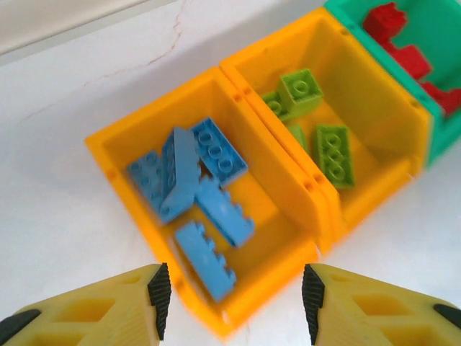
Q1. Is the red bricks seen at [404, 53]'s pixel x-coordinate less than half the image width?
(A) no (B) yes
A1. A

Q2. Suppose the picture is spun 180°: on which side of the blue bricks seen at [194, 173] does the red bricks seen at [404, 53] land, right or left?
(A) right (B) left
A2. B

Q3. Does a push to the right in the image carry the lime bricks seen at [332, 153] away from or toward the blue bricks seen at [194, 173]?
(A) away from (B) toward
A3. A

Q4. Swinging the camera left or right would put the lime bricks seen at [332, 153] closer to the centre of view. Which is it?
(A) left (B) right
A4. B

